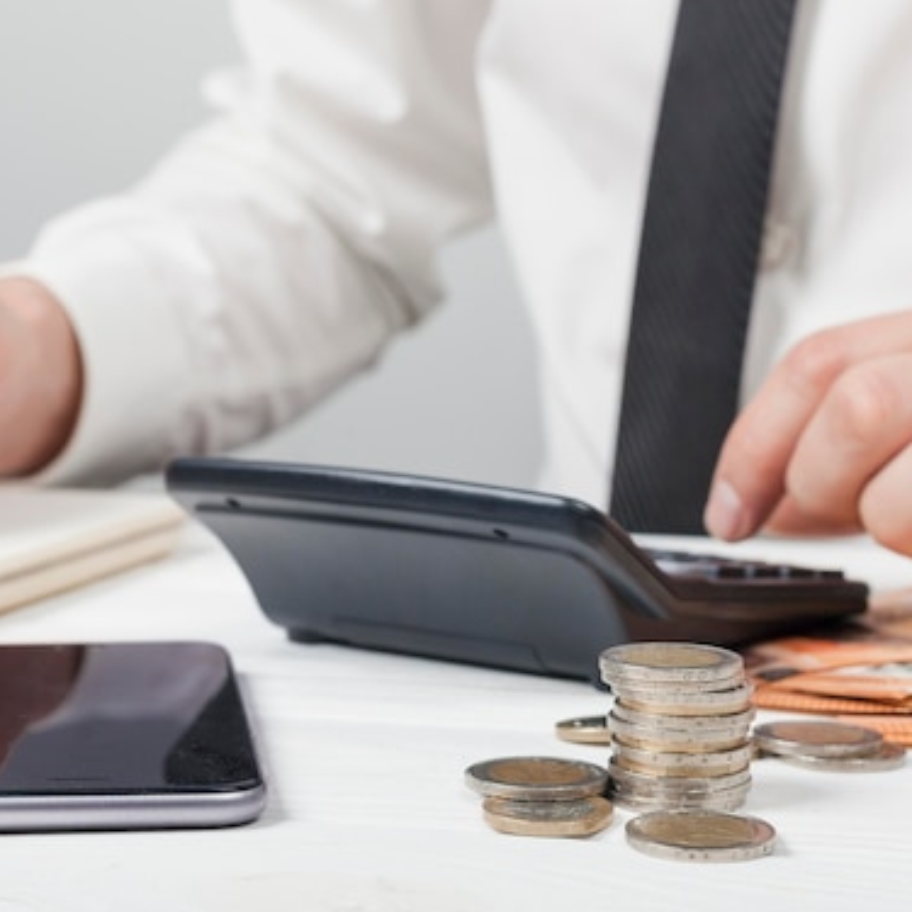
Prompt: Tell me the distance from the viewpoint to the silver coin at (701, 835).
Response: 556 mm

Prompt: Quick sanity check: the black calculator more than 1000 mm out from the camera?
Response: no

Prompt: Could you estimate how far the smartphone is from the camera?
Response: 593 mm

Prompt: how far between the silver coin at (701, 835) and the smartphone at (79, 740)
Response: 124 mm

